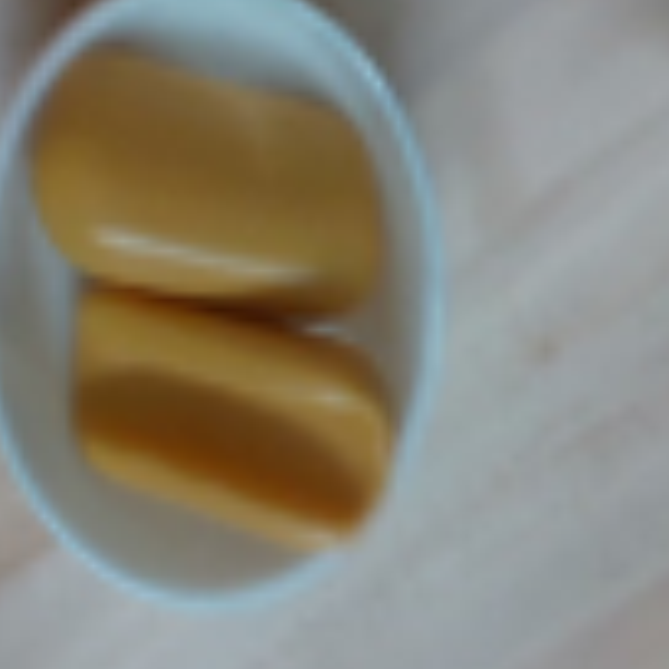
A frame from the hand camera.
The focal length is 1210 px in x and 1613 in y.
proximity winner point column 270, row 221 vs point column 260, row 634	Point column 270, row 221
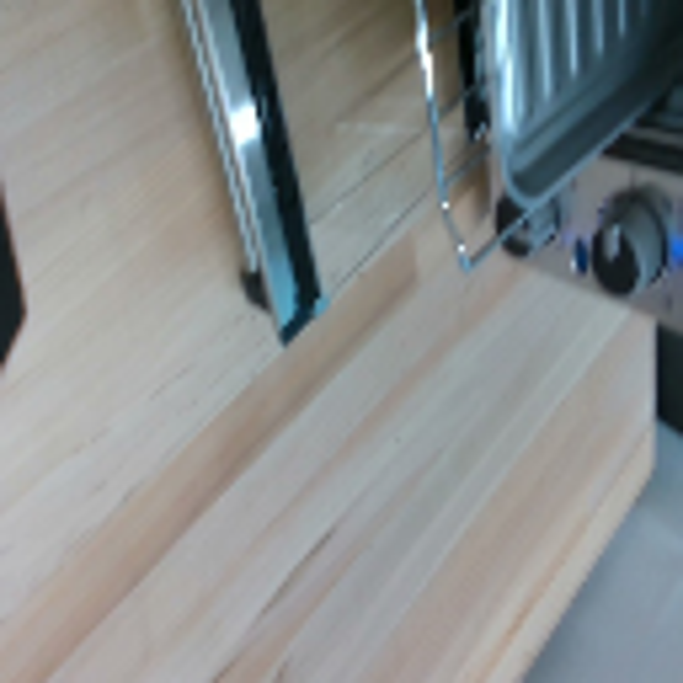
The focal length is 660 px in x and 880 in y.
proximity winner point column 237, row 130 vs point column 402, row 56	Point column 237, row 130
